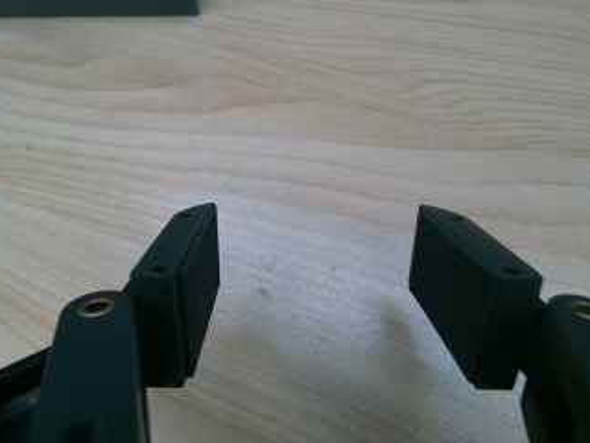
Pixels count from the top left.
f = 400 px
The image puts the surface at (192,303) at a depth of 75 millimeters.
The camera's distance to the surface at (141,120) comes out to 164 millimeters.
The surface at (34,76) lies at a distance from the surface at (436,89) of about 182 millimeters.
